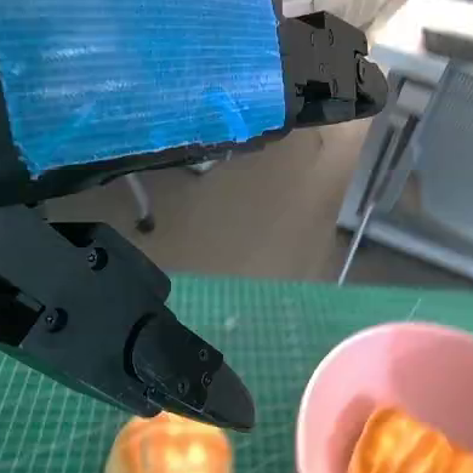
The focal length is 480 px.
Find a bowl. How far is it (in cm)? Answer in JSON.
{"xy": [437, 366], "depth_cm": 33.5}
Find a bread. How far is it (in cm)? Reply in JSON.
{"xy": [425, 463], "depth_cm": 28.0}
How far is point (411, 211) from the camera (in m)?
1.04
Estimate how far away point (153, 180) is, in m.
1.49
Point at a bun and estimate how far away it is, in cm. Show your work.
Position in the image: (170, 459)
Edge pixels: (109, 455), (232, 455)
Span in pixels = 232 − 109 = 123 px
Real span ≈ 7.0 cm
Depth = focal length × real span ÷ span in pixels = 480 × 7.0 ÷ 123 = 27.3 cm
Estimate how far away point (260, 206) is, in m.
1.49
